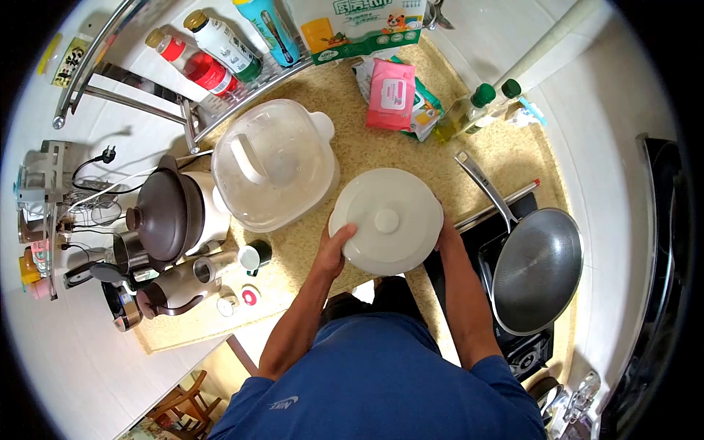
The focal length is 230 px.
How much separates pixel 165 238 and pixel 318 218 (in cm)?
39.7

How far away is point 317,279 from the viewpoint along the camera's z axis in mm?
424

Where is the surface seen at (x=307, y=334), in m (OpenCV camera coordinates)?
(-0.069, 0.205, 0.396)

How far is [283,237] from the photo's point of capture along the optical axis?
611 millimetres

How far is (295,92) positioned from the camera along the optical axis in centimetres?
56.2

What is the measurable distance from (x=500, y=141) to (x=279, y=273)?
752mm

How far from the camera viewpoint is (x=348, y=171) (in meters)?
0.566

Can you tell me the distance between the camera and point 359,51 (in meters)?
0.294

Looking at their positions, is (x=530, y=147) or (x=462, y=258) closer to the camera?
(x=462, y=258)

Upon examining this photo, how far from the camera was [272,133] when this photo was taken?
1.403 ft

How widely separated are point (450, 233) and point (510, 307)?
0.331 m

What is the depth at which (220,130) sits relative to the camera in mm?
556

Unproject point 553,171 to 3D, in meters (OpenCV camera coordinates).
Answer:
(0.654, -0.175, 0.460)

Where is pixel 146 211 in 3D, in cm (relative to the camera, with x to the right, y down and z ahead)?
(-45.9, -3.7, 37.4)

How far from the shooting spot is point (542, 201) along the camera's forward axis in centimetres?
48.7

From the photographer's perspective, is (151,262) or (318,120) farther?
(151,262)

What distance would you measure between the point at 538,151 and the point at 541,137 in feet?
0.164

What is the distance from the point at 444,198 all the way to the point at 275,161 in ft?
1.373

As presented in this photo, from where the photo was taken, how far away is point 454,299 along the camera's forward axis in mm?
405

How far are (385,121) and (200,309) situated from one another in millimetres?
879
